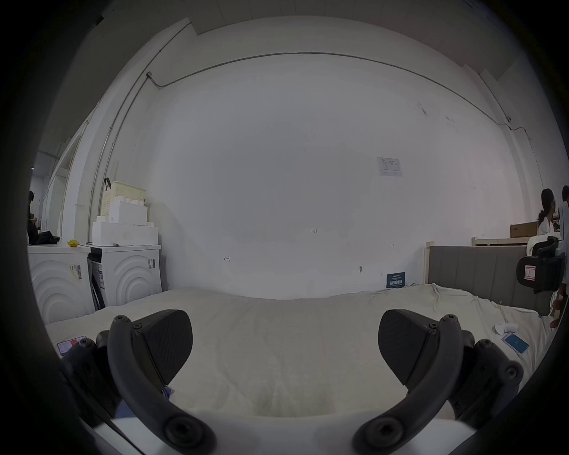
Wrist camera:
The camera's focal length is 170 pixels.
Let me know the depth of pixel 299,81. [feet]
4.2
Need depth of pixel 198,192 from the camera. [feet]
4.2
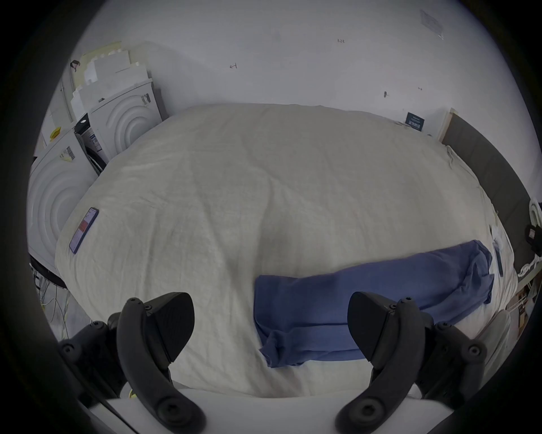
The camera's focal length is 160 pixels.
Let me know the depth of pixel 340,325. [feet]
0.6
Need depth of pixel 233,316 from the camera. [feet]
0.6
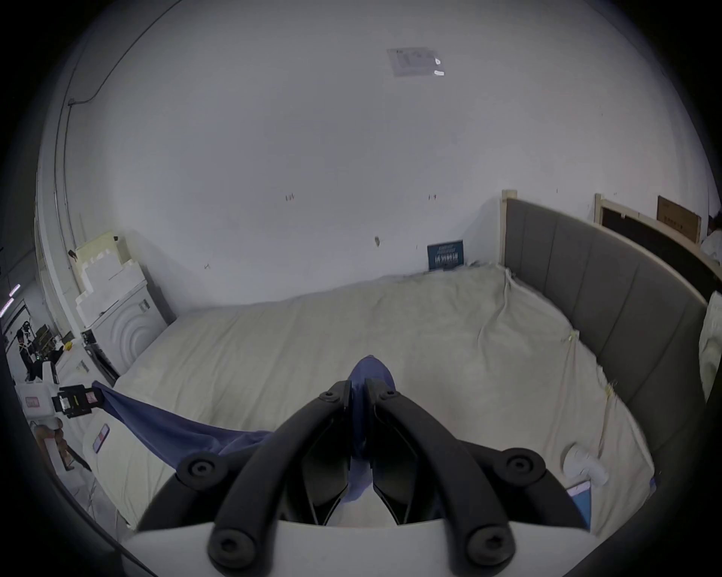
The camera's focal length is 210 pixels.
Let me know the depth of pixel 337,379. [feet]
1.7
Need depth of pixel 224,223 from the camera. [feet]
3.0
